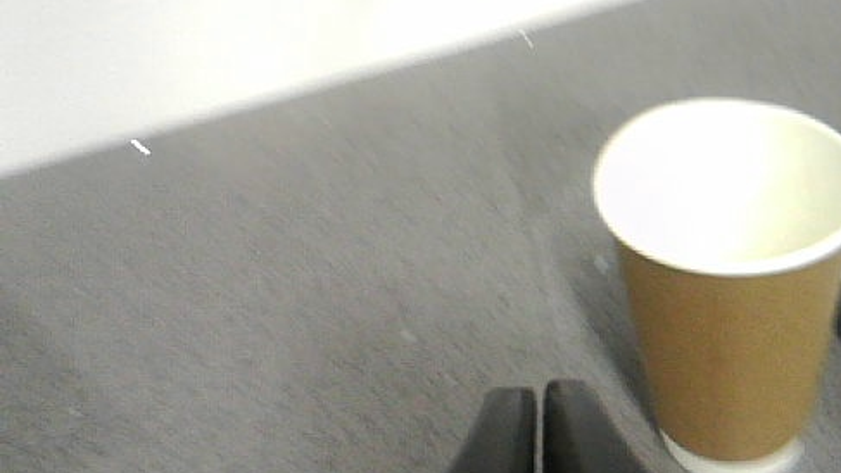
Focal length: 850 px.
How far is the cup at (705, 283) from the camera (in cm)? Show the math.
True size ≈ 13.6 cm
Endpoints: (661, 436), (758, 102)
Size in the image = √((758 − 661)² + (436 − 102)²) = 348 px
Distance = focal length × true size ÷ size in the image = 850 × 13.6 ÷ 348 = 33.2 cm
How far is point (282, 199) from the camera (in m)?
0.532
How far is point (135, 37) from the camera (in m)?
0.592
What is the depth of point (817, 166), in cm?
29.5
